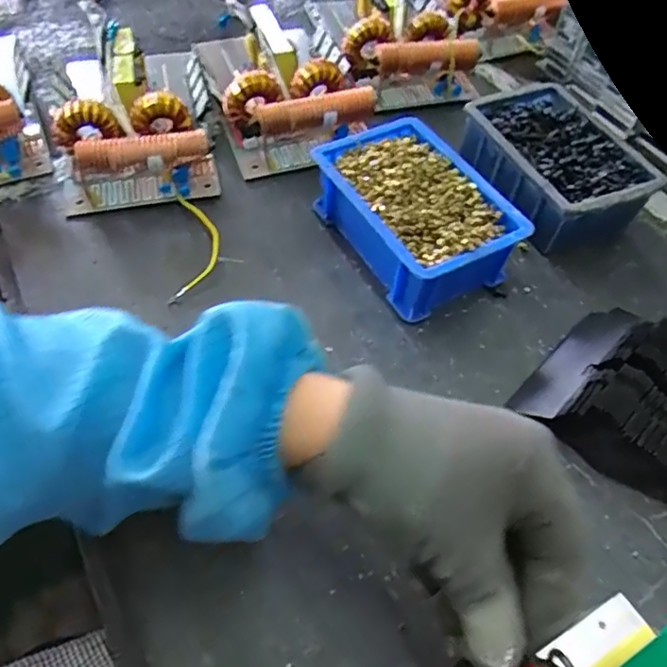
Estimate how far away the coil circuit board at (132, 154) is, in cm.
51.1
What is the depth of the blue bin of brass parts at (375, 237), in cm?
43.8
